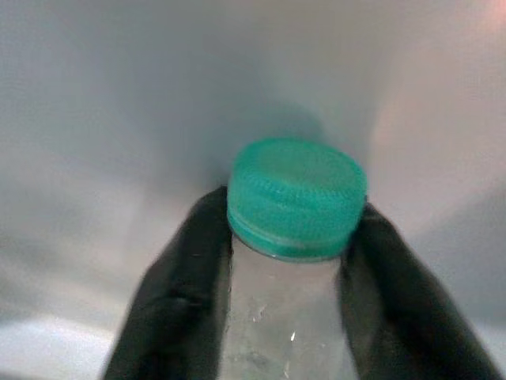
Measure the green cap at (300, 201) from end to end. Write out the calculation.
True size ≈ 3.2 cm
Endpoints: (228, 184), (360, 216)
Size in pixels = √((360 - 228)² + (216 - 184)²) = 136 px
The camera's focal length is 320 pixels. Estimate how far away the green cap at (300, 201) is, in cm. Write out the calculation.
Distance from the camera = focal length · true size / size in pixels = 320 · 3.2 / 136 = 7.5 cm
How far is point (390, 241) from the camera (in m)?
0.07
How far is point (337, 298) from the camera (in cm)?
8.4
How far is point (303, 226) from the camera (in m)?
0.07
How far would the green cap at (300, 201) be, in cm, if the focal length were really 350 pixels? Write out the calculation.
Distance from the camera = focal length · true size / size in pixels = 350 · 3.2 / 136 = 8.2 cm
